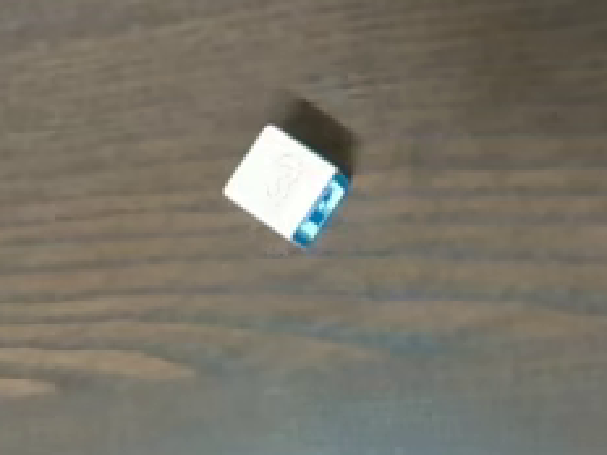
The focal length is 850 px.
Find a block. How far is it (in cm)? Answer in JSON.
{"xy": [286, 184], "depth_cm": 29.7}
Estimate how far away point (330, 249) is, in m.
0.32
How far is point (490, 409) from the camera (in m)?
0.31
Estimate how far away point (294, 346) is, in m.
0.33
